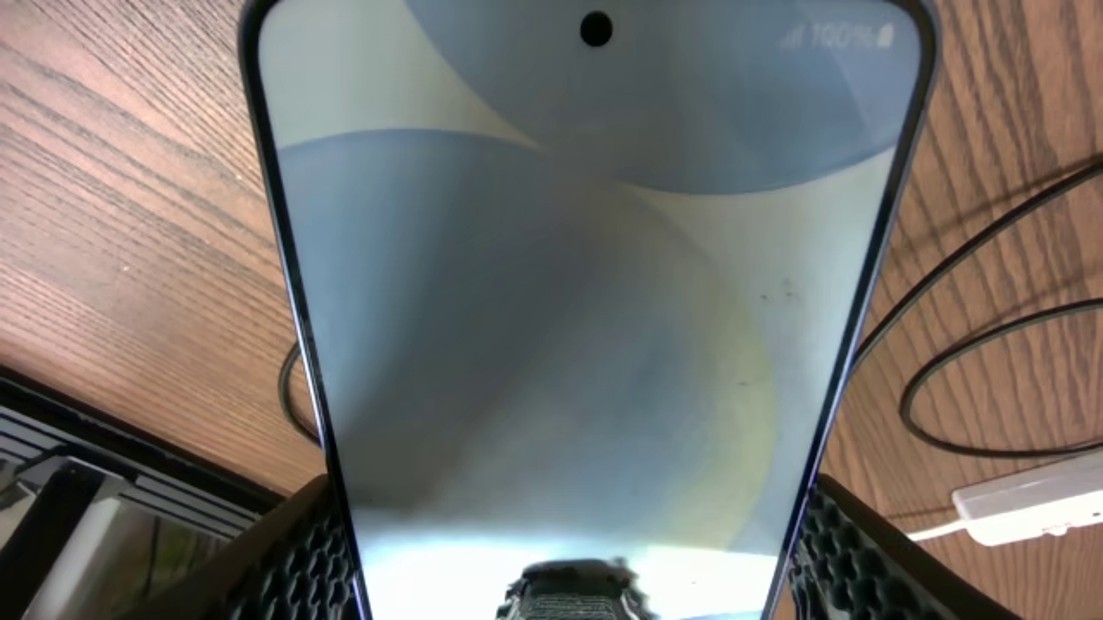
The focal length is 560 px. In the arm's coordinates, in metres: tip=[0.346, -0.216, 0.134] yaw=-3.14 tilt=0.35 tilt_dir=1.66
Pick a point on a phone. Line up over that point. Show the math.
Phone: pixel (583, 179)
Spot straight below the gripper: (547, 509)
Offset right in the image ≈ 0.004 m
Offset up in the image ≈ 0.056 m
Image right, in the arm's axes = (cos(yaw), sin(yaw)) = (cos(-3.14), sin(-3.14)) = (-1.000, -0.002)
Image up, in the arm's axes = (-sin(yaw), cos(yaw)) = (0.002, -1.000)
Move = offset right × image right + offset up × image up = 0.004 × (-1.000, -0.002) + 0.056 × (0.002, -1.000) = (-0.004, -0.056) m
Goal = tip + move = (0.346, -0.216) + (-0.004, -0.056) = (0.342, -0.272) m
Length of the move = √((-0.004)² + (-0.056)²) = 0.056 m
Lined up before moving (within 0.02 m)? 0.056 ≥ 0.02, so no
